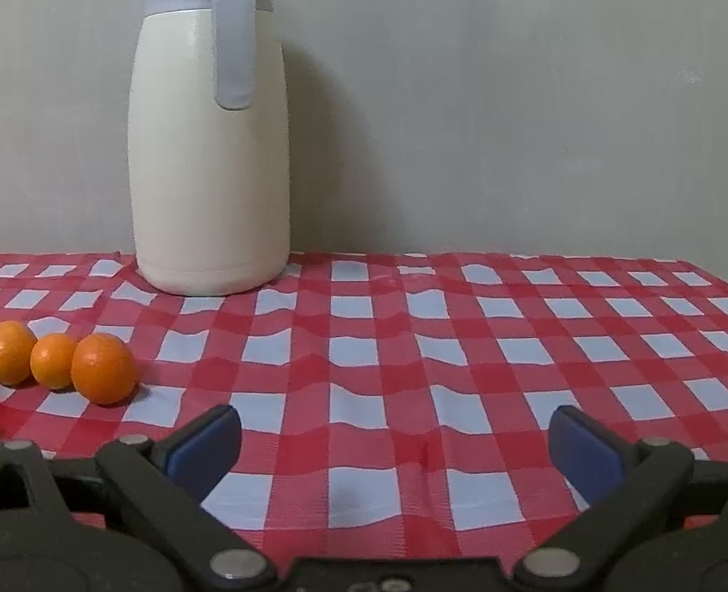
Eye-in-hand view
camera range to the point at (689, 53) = 17 inches.
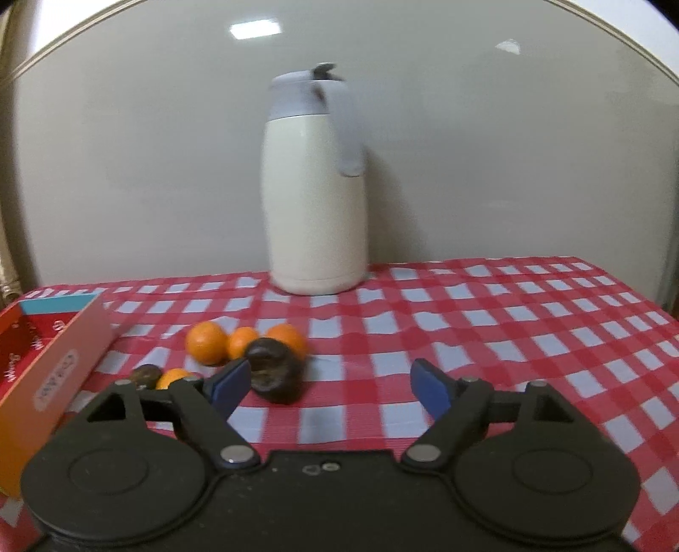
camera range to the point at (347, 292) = 15 inches.
